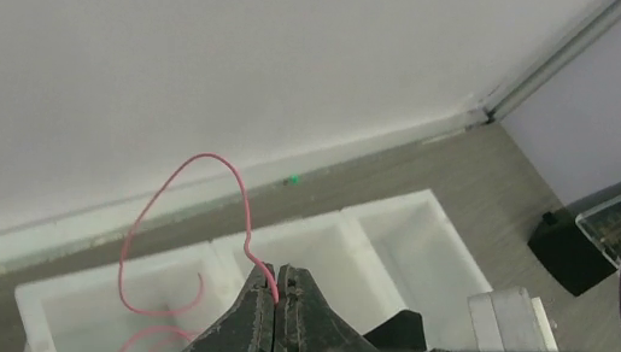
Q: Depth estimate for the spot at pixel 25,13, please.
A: 23.4 centimetres
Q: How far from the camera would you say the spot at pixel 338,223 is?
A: 41.7 centimetres
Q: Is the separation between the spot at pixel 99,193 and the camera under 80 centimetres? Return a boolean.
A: true
